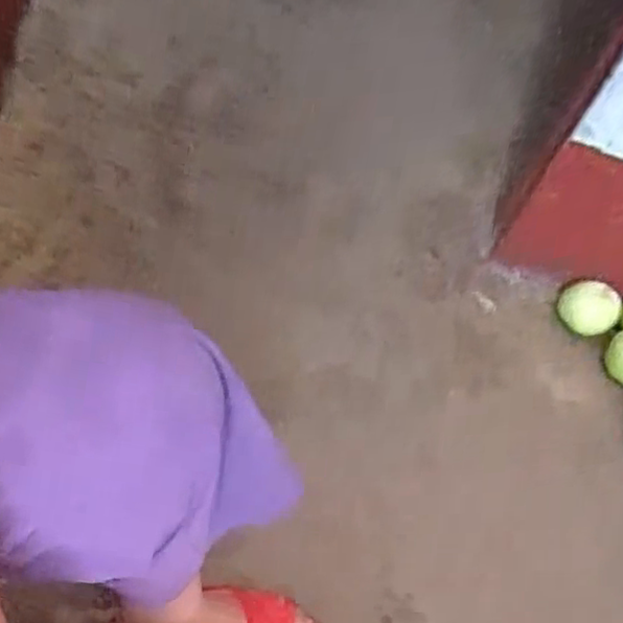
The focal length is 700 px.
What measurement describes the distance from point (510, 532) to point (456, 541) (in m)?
0.076

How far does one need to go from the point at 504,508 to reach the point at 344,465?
0.658 feet

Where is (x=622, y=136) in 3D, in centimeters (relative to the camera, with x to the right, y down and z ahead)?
(32.2, -17.1, 92.4)

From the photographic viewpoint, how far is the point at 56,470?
0.351 metres

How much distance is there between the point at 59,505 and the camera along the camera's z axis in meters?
0.354

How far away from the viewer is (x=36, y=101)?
1144 mm

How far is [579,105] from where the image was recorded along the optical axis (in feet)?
3.186

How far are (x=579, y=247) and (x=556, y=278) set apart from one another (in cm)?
5.2

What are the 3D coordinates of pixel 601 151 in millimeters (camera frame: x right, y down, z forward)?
(308, -160, 939)

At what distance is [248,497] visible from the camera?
481 millimetres

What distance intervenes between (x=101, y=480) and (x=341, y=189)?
872 mm

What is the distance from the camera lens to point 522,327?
1.043m

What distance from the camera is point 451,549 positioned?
0.812 metres

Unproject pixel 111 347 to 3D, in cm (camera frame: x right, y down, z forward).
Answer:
(-10.0, 1.8, 34.7)

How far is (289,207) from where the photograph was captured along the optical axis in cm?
119.1

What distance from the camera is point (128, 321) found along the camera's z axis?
35.0 cm
